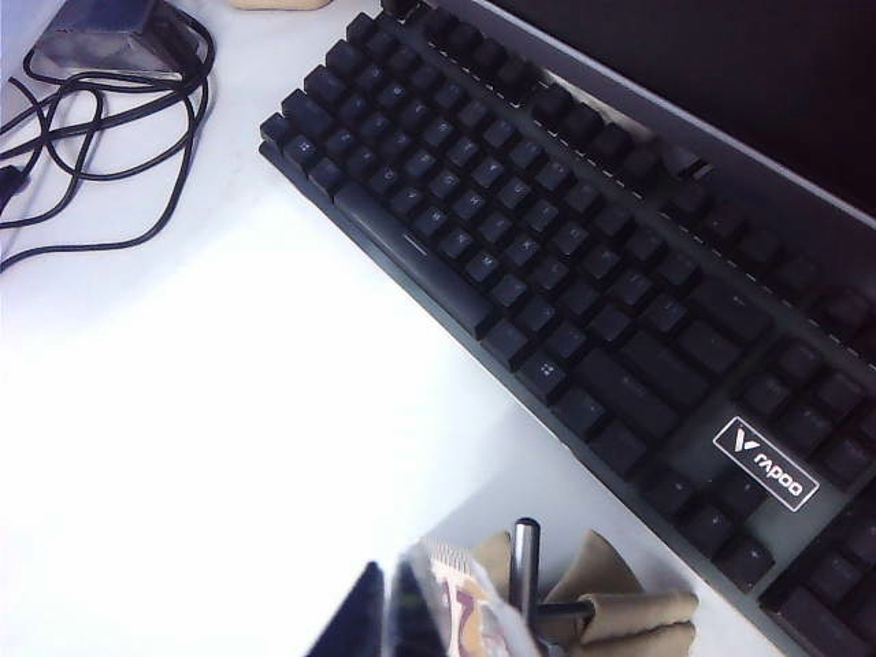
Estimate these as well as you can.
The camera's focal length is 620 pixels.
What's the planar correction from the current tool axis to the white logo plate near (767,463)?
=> Right by 5.5 in and down by 4.1 in.
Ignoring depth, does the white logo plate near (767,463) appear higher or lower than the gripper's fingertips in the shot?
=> Higher.
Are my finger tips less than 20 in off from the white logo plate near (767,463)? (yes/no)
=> Yes.
